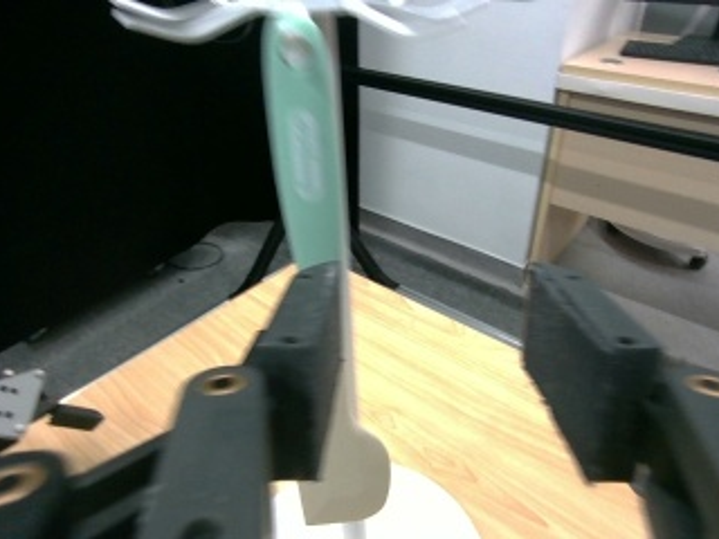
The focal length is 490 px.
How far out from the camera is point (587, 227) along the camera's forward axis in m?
2.010

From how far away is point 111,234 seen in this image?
1527mm

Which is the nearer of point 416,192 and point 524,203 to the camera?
point 524,203

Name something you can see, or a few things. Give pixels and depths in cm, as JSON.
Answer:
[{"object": "spatula", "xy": [304, 192], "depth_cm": 13.1}]

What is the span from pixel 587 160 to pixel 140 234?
1391mm

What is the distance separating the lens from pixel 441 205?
1.743 m

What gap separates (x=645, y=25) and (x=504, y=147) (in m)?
0.834

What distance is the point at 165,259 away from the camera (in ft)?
5.641

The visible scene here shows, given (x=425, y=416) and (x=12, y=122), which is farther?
(x=12, y=122)

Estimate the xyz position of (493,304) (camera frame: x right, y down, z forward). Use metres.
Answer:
(0.447, 0.116, 1.603)

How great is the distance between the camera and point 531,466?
470mm

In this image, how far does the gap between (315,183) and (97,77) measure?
4.741 ft

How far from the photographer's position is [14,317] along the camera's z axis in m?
1.408

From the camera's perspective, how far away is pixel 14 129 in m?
1.224

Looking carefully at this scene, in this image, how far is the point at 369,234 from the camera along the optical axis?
199.5 cm

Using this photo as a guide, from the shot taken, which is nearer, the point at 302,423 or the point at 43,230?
the point at 302,423

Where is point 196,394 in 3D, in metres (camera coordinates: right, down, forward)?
(-0.022, 0.017, 0.067)

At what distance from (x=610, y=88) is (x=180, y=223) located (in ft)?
4.530
